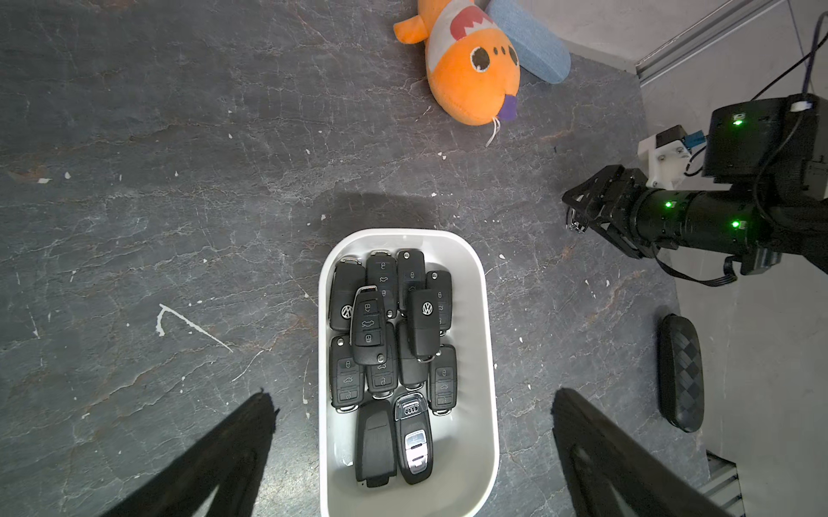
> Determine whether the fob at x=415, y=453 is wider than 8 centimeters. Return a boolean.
false
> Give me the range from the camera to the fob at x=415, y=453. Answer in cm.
approximately 29.4 centimeters
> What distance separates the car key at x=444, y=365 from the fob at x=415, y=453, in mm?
approximately 85 millimeters
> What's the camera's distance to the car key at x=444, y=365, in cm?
approximately 31.8 centimeters
